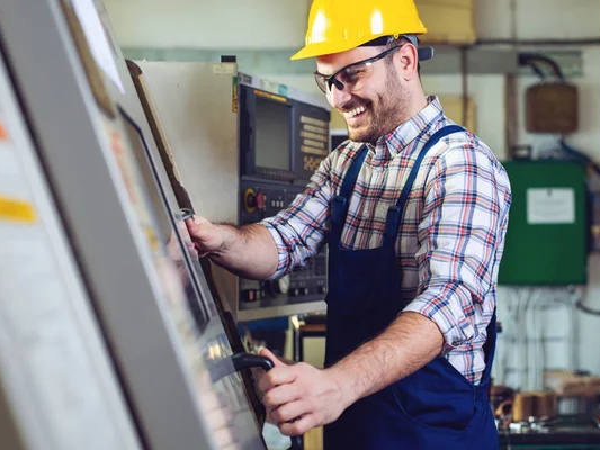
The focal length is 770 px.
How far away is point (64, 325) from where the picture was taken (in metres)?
0.39

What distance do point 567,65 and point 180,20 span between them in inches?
105

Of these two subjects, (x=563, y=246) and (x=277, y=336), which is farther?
(x=563, y=246)

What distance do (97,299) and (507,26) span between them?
531 centimetres

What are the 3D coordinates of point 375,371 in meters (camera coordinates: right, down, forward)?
(0.11, 0.21, 1.09)

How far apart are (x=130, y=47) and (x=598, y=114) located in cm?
326

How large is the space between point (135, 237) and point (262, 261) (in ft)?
4.11

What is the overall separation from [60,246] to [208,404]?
19 cm

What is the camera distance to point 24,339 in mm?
341

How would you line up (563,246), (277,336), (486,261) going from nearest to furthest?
1. (486,261)
2. (277,336)
3. (563,246)

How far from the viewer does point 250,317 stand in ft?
6.64

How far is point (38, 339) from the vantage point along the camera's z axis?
353 millimetres

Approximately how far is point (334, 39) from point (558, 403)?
4.10 meters

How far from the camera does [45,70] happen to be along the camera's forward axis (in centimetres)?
44

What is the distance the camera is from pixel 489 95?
5.30m

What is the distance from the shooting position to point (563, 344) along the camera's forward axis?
5261mm

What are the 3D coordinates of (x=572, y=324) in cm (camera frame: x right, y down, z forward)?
(187, 68, 527)

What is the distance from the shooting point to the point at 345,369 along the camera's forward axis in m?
1.04

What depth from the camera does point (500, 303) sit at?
526 cm

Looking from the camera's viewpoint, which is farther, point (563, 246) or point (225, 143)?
point (563, 246)

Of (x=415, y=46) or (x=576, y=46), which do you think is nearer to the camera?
(x=415, y=46)

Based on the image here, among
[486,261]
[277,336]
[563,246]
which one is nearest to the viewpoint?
[486,261]

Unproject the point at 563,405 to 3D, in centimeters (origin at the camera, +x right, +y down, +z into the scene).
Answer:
(177, 121, 515)
